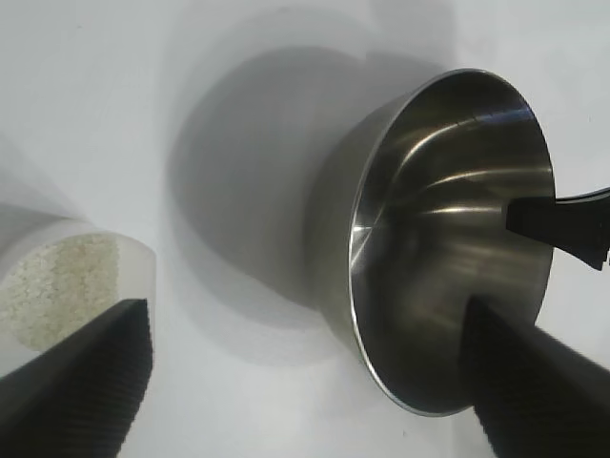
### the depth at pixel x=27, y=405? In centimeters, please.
Roughly 7.3 cm from the viewpoint.

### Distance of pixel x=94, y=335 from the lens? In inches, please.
Close to 3.8 in.

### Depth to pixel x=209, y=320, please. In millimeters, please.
It's roughly 337 mm from the lens.

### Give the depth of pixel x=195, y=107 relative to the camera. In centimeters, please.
I'd say 31.5 cm.

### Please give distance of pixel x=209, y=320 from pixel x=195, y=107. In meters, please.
0.142 m or so.

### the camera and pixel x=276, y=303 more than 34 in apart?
No

